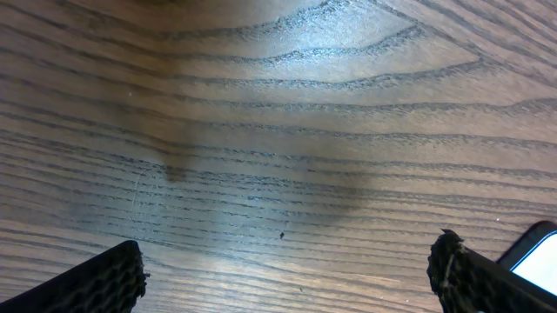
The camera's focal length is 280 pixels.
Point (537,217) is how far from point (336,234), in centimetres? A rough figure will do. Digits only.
12
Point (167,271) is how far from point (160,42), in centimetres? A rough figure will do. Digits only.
10
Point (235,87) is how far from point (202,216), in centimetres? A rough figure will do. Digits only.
6
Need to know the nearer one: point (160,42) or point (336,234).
point (160,42)
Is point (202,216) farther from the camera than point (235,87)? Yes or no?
Yes.
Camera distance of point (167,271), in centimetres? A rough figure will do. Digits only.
14
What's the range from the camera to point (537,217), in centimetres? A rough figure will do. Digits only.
16
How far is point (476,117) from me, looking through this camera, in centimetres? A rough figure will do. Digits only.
12
